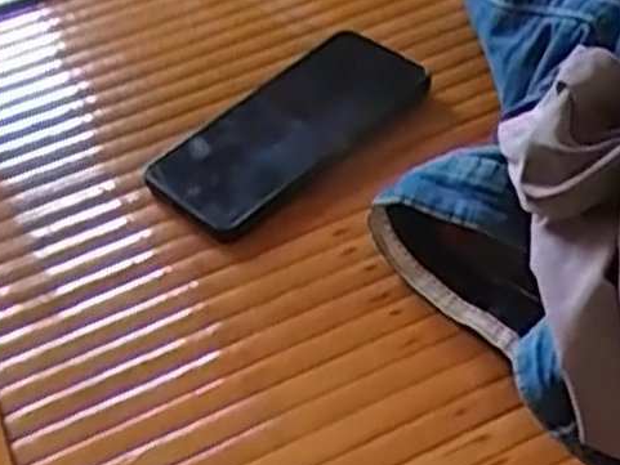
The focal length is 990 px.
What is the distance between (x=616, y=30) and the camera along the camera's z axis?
45.5 centimetres

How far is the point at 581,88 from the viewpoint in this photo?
38.4 centimetres

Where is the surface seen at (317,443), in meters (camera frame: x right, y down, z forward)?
(0.003, 0.094, 0.438)

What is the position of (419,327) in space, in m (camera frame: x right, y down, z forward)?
(0.053, 0.046, 0.475)

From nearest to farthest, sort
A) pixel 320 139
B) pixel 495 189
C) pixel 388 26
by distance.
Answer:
pixel 495 189
pixel 320 139
pixel 388 26

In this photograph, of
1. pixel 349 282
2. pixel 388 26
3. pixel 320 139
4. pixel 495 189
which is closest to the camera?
pixel 495 189

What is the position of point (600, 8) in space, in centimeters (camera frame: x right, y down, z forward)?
(13.5, -10.4, 46.1)

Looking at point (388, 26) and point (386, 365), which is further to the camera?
point (388, 26)

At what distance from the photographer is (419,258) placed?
492 millimetres

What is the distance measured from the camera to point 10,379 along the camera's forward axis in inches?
19.37

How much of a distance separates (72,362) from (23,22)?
287mm

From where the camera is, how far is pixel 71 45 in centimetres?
67.3

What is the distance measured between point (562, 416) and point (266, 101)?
0.286m

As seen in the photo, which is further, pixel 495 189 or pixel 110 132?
pixel 110 132

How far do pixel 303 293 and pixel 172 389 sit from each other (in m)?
0.082

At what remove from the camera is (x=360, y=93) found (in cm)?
57.6

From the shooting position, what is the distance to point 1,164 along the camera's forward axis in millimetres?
608

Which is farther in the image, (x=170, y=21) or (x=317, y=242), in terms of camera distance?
(x=170, y=21)

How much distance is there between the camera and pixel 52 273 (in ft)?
1.779

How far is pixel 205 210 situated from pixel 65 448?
0.147 m

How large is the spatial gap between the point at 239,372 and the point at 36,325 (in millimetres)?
118

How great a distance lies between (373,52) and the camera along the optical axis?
60.0 centimetres

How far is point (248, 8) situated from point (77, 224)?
207mm
